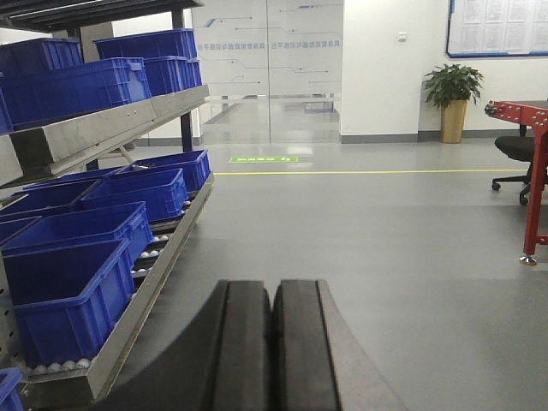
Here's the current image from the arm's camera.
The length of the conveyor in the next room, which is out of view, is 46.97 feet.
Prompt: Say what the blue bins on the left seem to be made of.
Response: They seem to be made of plastic.

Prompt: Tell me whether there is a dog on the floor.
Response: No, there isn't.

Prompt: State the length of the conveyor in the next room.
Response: 46.97 feet

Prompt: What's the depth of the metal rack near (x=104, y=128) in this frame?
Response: 1.03 meters

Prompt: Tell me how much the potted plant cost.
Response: I can't tell the plant's price from a photo.

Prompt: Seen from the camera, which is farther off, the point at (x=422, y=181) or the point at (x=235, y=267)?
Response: the point at (x=422, y=181)

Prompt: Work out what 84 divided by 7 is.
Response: It's 12.

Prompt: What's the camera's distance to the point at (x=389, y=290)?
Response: 1.90 meters

